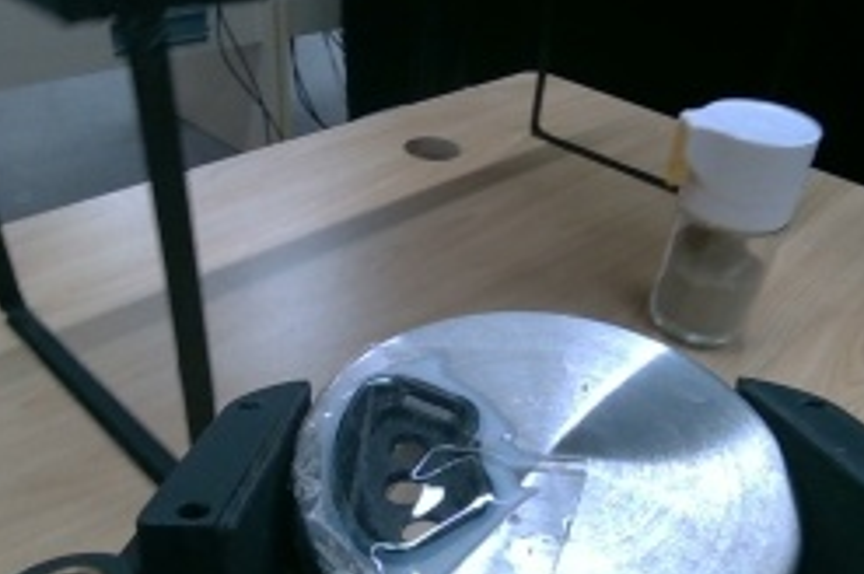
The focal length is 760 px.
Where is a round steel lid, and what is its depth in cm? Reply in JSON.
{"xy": [547, 502], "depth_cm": 8.1}
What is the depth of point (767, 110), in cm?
49.1
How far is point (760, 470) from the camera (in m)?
0.084
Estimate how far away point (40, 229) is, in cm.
60.8
